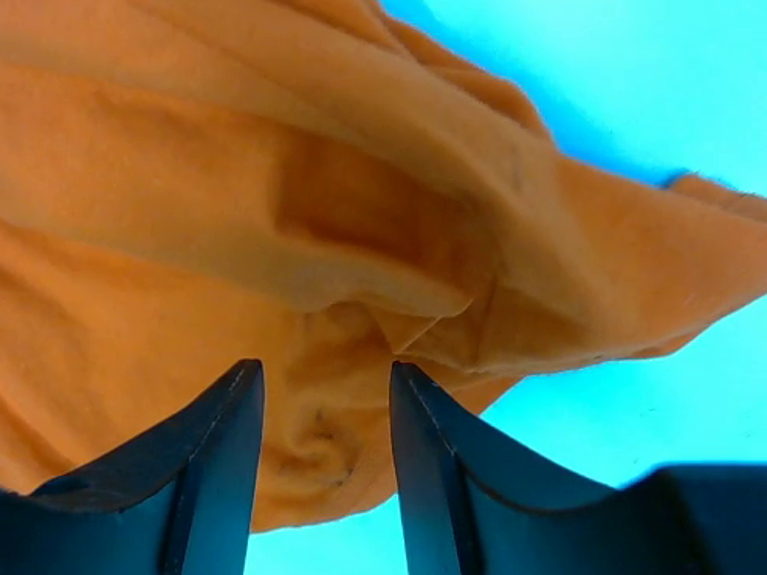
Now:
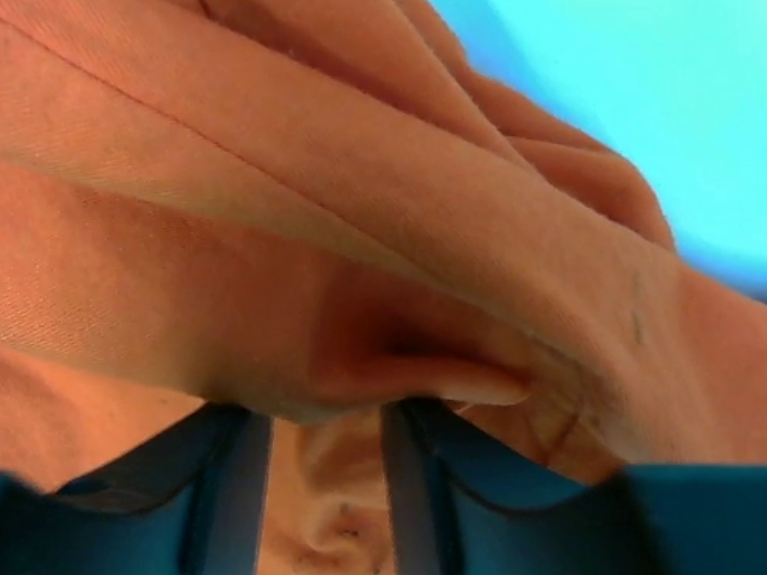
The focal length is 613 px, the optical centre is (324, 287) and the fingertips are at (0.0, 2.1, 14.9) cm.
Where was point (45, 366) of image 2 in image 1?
[65, 283]
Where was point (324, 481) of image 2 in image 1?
[300, 379]
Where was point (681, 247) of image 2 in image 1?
[558, 142]
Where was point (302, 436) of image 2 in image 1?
[280, 335]
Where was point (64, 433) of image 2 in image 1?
[78, 350]
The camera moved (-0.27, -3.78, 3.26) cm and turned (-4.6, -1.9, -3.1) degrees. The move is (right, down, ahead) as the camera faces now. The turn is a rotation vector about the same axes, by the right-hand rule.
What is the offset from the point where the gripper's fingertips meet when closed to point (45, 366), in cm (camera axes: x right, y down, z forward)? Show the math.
Same point in image 1: (65, 283)
Lens distortion: small
Without the rotation = (65, 283) rotated by (4.6, 1.9, 3.1) degrees = (89, 221)
Parallax in y = 221 - 366 = -145 px
Pixels from centre = 221 - 287 = -66 px
Depth = (focal length * move down - pixels from centre * move ahead) / parallax = (613 * (-3.78) - (-66) * 3.26) / (-145) = (-2317.14 - (-215.16)) / (-145) = -2101.98 / (-145) = 14.5 cm
Right of the camera = (x - centre x) * depth / focal length = (45 - 324) * 14.5 / 613 = -6.6 cm
Down from the camera = (y - centre y) * depth / focal length = (366 - 287) * 14.5 / 613 = 1.9 cm
Offset = (right, down, depth) - fingertips = (-6.6, 1.9, 14.5) - (0.0, 2.1, 14.9) = (-6.6, -0.2, -0.4) cm
Between the fingers? no
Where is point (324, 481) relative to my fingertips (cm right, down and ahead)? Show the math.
Same point in image 1: (300, 379)
Lens distortion: small
Without the rotation = (300, 379) rotated by (4.6, 1.9, 3.1) degrees = (317, 328)
Parallax in y = 328 - 481 = -153 px
Pixels from centre = 328 - 287 = 41 px
Depth = (focal length * move down - pixels from centre * move ahead) / parallax = (613 * (-3.78) - 41 * 3.26) / (-153) = (-2317.14 - 133.66) / (-153) = -2450.8 / (-153) = 16.0 cm
Right of the camera = (x - centre x) * depth / focal length = (324 - 324) * 16.0 / 613 = 0.0 cm
Down from the camera = (y - centre y) * depth / focal length = (481 - 287) * 16.0 / 613 = 5.1 cm
Offset = (right, down, depth) - fingertips = (0.0, 5.1, 16.0) - (0.0, 2.1, 14.9) = (0.0, 3.0, 1.1) cm
Between the fingers? no
